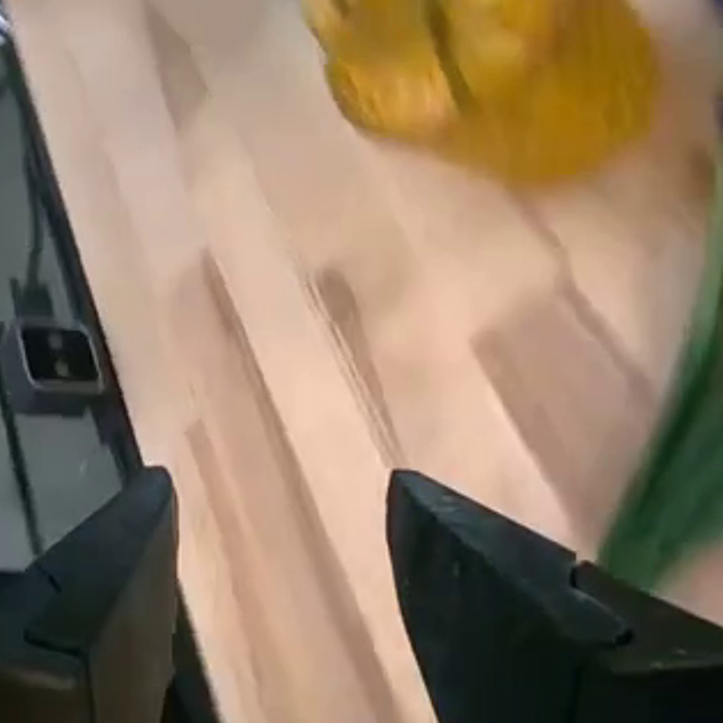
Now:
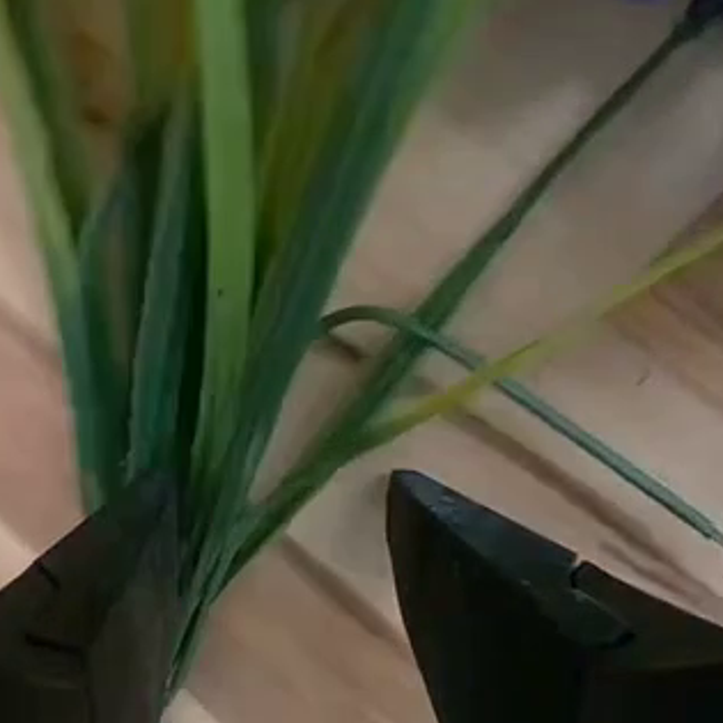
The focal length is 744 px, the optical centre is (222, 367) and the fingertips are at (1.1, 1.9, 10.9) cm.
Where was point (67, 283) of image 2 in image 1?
[696, 348]
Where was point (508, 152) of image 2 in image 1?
out of view
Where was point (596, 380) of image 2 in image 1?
out of view
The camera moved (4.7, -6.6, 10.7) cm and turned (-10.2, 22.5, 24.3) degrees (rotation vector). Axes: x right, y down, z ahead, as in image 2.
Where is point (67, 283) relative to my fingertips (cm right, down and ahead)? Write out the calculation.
Match in image 1: (696, 348)
Lens distortion: small
Corrected for the turn = (696, 348) rotated by (10.2, -22.5, -24.3) degrees = (301, 110)
Disparity in x = 301 - 67 = 234 px
Pixels from centre = 301 - 222 = 79 px
Depth = (focal length * move right - pixels from centre * move ahead) / disparity = (744 * 4.7 - 79 * 10.7) / 234 = (3496.8 - 845.3) / 234 = 2651.5 / 234 = 11.3 cm
Right of the camera = (x - centre x) * depth / focal length = (67 - 222) * 11.3 / 744 = -2.4 cm
Down from the camera = (y - centre y) * depth / focal length = (283 - 367) * 11.3 / 744 = -1.3 cm
From the fingertips = (right, down, depth) - fingertips = (-2.4, -1.3, 11.3) - (1.1, 1.9, 10.9) = (-3.5, -3.2, 0.4) cm
Between the fingers? no
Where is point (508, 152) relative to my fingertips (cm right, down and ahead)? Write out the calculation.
Match in image 1: out of view, so can't triangulate
Estimated depth ≈ 9.1 cm
Right of the camera = (x - centre x) * depth / focal length = (508 - 222) * 9.1 / 744 = 3.5 cm
Down from the camera = (y - centre y) * depth / focal length = (152 - 367) * 9.1 / 744 = -2.6 cm
From the fingertips = (right, down, depth) - fingertips = (3.5, -2.6, 9.1) - (1.1, 1.9, 10.9) = (2.4, -4.5, -1.8) cm
Between the fingers? no
